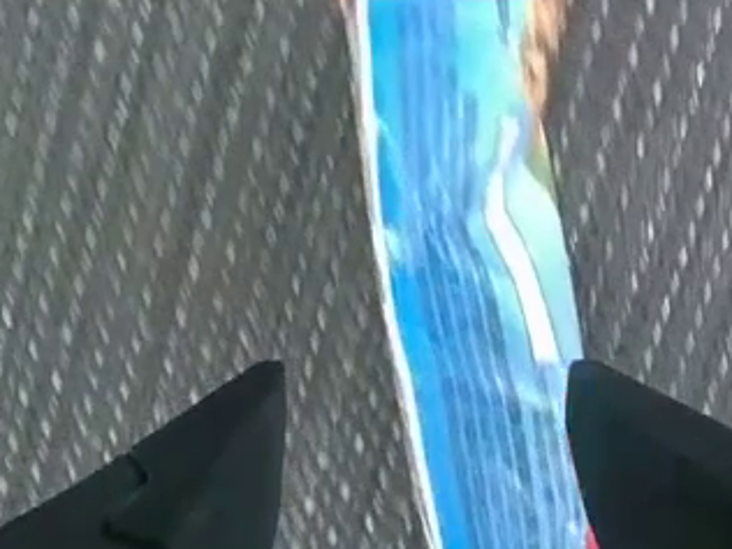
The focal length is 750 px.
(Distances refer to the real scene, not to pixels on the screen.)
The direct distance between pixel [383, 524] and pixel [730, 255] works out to 9 centimeters.
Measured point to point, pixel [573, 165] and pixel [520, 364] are 4 centimeters apart.
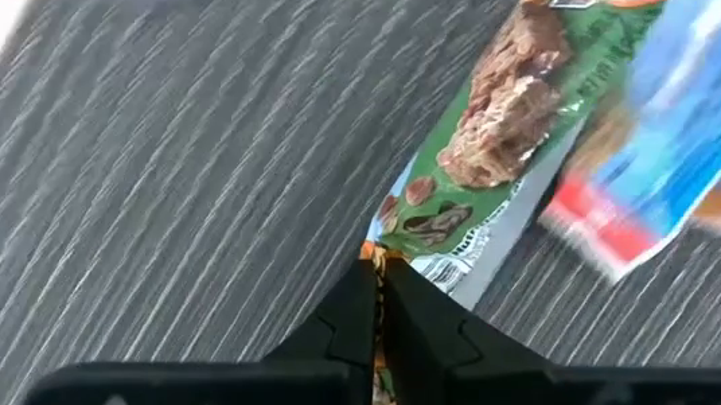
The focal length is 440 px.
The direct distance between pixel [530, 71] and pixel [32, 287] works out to 15 centimeters.
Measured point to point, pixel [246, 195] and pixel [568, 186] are 9 centimeters apart.
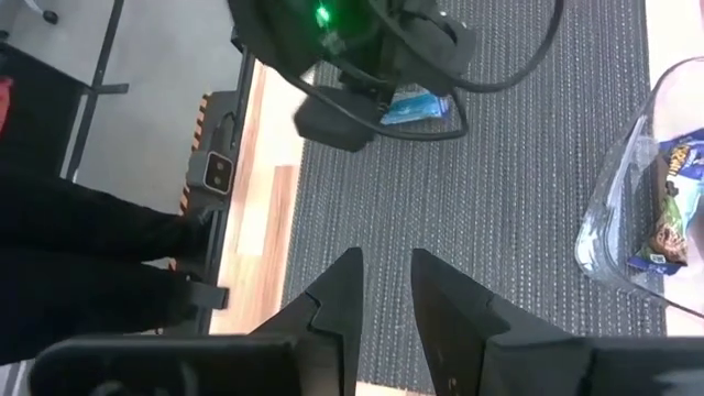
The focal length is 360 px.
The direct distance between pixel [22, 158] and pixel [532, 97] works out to 198 centimeters.
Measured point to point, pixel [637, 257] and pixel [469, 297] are 34 centimeters apart.
